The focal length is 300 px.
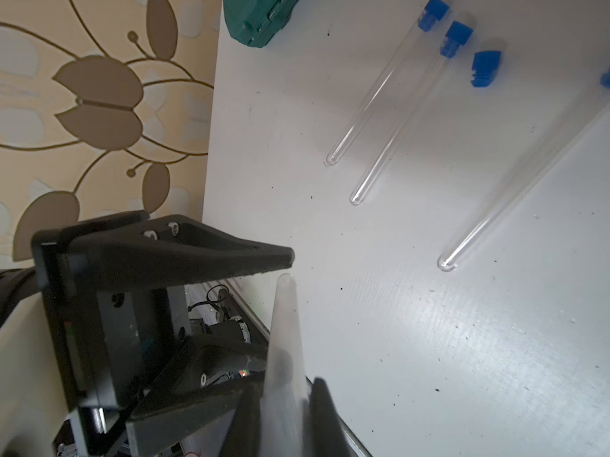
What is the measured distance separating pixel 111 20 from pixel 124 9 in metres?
0.03

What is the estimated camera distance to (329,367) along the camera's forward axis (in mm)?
362

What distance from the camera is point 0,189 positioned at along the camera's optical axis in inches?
18.17

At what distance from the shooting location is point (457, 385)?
255mm

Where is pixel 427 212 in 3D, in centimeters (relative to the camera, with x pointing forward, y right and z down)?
(26.5, 10.2, -1.3)

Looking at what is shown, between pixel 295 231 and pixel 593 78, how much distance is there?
28.2 centimetres

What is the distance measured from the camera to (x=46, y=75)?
1.493 feet

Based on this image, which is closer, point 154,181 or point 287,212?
point 287,212

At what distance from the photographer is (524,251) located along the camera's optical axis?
0.716 feet

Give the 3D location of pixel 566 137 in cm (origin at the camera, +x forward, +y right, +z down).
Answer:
(20.0, 15.9, -5.2)

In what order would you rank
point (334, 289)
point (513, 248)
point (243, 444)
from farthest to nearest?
1. point (334, 289)
2. point (513, 248)
3. point (243, 444)

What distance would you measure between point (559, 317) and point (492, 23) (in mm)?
191

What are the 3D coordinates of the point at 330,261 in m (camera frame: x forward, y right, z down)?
(0.349, 0.029, 0.035)

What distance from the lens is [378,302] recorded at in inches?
12.03

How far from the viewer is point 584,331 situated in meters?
0.20

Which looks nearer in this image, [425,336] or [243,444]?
[243,444]

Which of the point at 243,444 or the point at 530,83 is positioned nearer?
the point at 243,444

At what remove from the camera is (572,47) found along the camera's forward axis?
0.643 feet

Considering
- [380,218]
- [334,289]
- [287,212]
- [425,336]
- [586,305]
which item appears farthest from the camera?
[287,212]

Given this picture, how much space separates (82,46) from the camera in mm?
475

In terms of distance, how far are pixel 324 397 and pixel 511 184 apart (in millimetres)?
205

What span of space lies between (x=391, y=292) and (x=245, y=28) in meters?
0.36

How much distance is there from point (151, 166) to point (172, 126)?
0.09m
